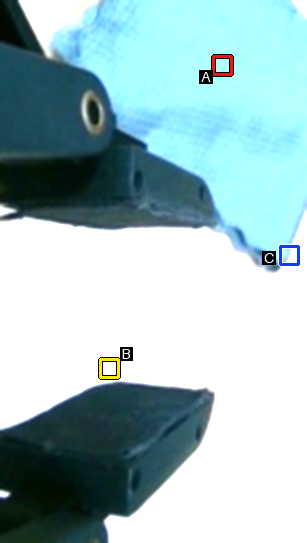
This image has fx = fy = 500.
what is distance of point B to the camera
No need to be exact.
165 mm
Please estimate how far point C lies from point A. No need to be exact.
84 mm
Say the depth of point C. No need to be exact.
211 mm
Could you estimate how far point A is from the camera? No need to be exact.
207 mm
